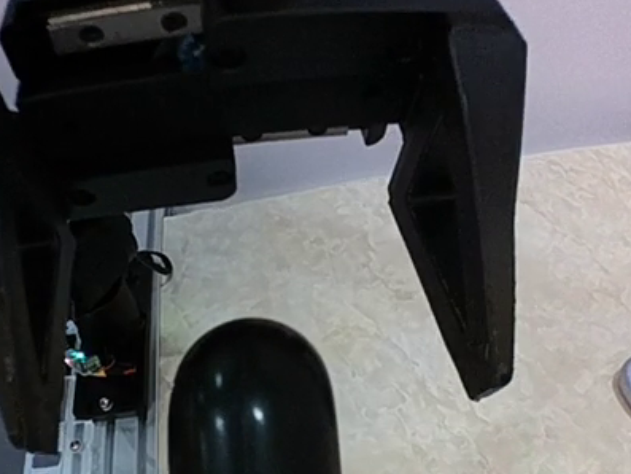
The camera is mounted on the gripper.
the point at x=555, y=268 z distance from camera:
51.7 centimeters
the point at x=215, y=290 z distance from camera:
53.4 centimeters
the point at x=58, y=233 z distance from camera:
12.9 centimeters
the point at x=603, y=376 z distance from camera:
42.4 centimeters
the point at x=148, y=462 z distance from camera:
40.0 centimeters
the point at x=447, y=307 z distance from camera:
12.9 centimeters
